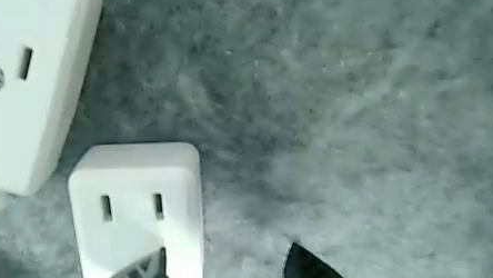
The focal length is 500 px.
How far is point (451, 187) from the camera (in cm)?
13.9
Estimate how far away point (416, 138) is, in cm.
13.1
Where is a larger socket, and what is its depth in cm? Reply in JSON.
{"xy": [6, 59], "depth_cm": 11.0}
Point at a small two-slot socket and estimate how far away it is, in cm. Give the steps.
Location: (138, 212)
Edge pixels: (78, 249), (203, 242)
Apparent span = √((203 - 78)² + (249 - 242)²) = 125 px
True span ≈ 3.2 cm
Distance = focal length × true span / apparent span = 500 × 3.2 / 125 = 12.8 cm
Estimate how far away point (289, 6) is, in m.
0.119
